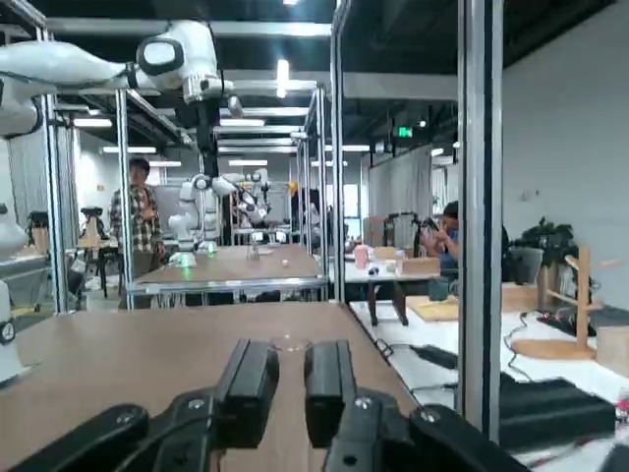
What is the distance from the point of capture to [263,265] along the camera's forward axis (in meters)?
2.96

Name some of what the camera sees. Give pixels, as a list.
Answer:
- small clear tube [290, 344]
- person [143, 222]

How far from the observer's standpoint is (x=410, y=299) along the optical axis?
167.1cm

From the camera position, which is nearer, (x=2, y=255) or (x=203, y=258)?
(x=2, y=255)

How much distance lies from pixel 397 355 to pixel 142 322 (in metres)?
0.96

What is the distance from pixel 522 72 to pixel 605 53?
1.16 meters

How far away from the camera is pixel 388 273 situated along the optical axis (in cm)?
243.9

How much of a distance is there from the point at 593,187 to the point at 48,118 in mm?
4506

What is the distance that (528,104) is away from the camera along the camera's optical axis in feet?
15.24

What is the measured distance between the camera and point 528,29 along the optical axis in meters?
4.35

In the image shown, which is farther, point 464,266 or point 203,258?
point 203,258

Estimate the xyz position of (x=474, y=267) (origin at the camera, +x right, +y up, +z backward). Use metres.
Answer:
(0.197, -0.035, -0.476)

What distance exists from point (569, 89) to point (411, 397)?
4556 millimetres

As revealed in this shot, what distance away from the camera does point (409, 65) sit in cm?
516.4

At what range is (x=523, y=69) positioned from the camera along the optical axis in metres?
4.72

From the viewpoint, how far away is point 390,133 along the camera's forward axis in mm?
6052

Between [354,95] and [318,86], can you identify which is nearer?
[318,86]

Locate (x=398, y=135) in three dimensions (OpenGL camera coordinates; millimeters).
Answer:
(1296, 1678, -6076)
